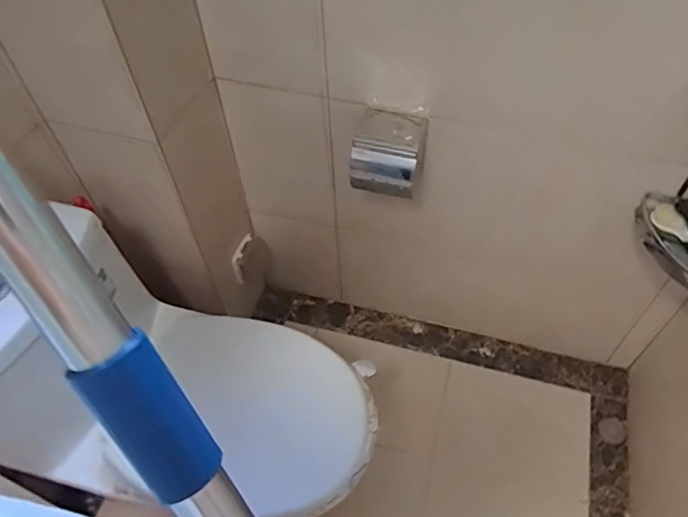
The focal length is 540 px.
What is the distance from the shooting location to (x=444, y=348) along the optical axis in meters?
1.466

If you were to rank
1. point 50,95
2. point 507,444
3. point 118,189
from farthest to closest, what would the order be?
point 507,444 > point 118,189 > point 50,95

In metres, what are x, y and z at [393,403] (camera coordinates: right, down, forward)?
(0.142, 0.392, 1.476)

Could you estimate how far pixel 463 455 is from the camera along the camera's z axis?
1.426 m

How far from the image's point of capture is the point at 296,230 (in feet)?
4.297

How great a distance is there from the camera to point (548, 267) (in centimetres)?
134.1

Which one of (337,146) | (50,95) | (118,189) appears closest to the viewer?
(50,95)

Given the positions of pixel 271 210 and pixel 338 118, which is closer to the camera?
pixel 338 118

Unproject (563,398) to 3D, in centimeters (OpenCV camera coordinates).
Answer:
(58.5, 36.8, 138.3)

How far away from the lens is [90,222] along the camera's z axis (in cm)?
87.7

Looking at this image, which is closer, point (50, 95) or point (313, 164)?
point (50, 95)

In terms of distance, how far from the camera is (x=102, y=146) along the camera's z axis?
943 millimetres

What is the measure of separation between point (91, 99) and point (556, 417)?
1262 mm

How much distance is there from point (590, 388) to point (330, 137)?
3.146 feet

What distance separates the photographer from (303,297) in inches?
59.93

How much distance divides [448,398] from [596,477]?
40.4 centimetres

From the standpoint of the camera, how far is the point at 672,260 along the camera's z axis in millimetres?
940

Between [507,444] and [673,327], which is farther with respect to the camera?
[507,444]

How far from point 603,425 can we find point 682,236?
0.619m

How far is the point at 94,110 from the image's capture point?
0.899m

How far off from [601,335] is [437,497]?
1.983 feet

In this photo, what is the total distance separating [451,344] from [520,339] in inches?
8.02

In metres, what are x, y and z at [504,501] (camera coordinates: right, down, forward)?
(0.410, 0.609, 1.348)
